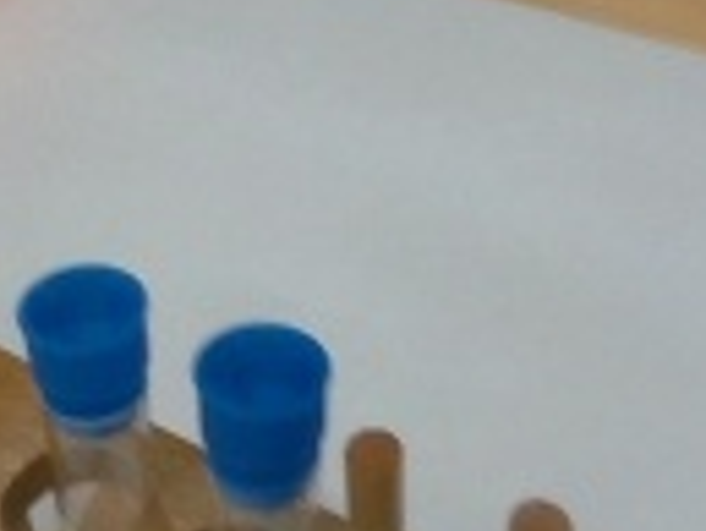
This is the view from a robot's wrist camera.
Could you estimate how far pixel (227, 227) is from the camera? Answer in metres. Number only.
0.356
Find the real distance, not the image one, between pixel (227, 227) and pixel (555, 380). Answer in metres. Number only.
0.111
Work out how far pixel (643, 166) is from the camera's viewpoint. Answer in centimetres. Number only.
36.7
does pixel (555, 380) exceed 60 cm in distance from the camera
no
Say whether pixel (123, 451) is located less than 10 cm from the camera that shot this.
no
